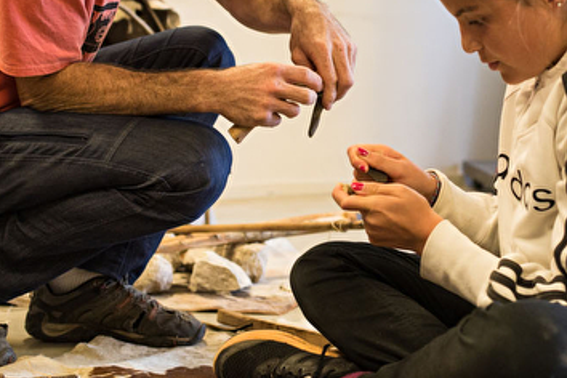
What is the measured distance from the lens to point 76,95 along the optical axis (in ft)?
5.46

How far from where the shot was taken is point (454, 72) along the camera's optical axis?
446 centimetres

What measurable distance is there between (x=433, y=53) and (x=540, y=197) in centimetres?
328

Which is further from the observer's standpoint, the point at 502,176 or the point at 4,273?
the point at 4,273

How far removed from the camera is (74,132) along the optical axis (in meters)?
1.66

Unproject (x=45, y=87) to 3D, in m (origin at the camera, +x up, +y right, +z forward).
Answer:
(0.18, -0.42, 1.65)

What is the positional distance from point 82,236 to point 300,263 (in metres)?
0.43

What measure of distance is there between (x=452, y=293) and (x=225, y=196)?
2424 millimetres

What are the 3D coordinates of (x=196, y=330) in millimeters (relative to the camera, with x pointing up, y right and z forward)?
(-279, -172, 1882)

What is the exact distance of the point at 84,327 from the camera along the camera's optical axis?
186 cm

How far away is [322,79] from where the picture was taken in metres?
1.79

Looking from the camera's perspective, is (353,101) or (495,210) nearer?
(495,210)

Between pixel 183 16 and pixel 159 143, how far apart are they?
82.0 inches

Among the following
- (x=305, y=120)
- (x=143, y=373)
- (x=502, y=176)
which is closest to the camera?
(x=502, y=176)

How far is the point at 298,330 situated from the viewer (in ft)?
5.80

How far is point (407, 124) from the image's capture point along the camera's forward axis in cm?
435

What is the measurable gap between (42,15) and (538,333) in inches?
39.7

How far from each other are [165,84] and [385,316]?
24.4 inches

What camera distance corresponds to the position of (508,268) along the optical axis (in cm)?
116

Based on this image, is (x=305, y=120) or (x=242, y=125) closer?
(x=242, y=125)

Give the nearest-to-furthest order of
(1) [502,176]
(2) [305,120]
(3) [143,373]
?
(1) [502,176] → (3) [143,373] → (2) [305,120]

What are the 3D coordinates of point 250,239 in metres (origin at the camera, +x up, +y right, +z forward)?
(-0.14, -0.09, 2.60)

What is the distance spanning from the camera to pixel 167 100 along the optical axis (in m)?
1.69
